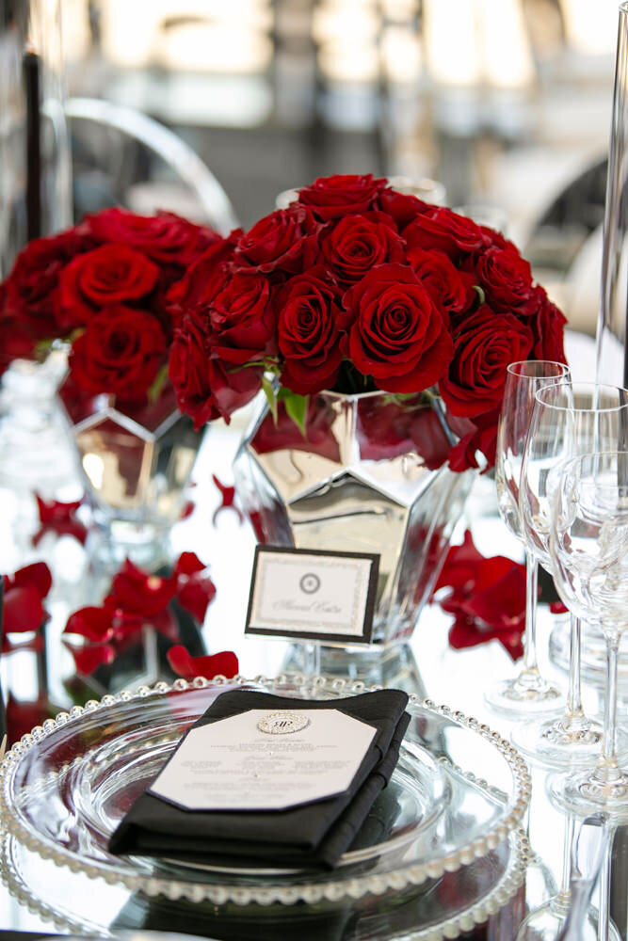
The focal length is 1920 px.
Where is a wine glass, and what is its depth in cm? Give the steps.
Location: (507, 498)
Edges: (522, 362), (524, 712)
Span in the image = √((524 - 522)² + (712 - 362)²) = 350 px
Physical span ≈ 23.8 cm
Distance from the camera = focal length · physical span / span in the image = 1920 · 23.8 / 350 = 130.6 cm
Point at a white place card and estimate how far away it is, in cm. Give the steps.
Location: (265, 759)
Edges: (154, 780), (371, 741)
Span in the image = √((371 - 154)² + (780 - 741)²) = 220 px
Physical span ≈ 12.9 cm
Distance from the camera = focal length · physical span / span in the image = 1920 · 12.9 / 220 = 112.6 cm
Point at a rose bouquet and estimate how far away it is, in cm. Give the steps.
Location: (360, 311)
Edges: (170, 308), (563, 316)
Span in the image = √((563 - 170)² + (316 - 308)²) = 393 px
Physical span ≈ 27.9 cm
Distance from the camera = focal length · physical span / span in the image = 1920 · 27.9 / 393 = 136.3 cm
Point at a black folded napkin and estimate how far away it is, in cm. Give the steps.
Location: (273, 825)
Edges: (112, 851), (400, 743)
Span in the image = √((400 - 112)² + (851 - 743)²) = 308 px
Physical span ≈ 17.1 cm
Distance from the camera = focal length · physical span / span in the image = 1920 · 17.1 / 308 = 106.6 cm
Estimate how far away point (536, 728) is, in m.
1.33
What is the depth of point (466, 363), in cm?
134.7
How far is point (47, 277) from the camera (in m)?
1.64
